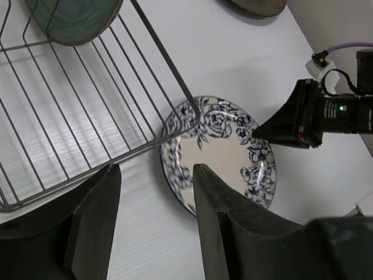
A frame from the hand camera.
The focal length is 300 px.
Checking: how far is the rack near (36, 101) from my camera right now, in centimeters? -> 38.4
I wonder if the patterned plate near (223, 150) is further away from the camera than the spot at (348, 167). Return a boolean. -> false
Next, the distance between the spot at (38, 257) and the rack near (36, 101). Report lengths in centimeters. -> 37.9
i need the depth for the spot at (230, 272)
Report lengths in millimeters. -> 67
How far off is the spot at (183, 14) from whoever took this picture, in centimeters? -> 58.1
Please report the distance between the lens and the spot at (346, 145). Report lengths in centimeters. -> 68.2
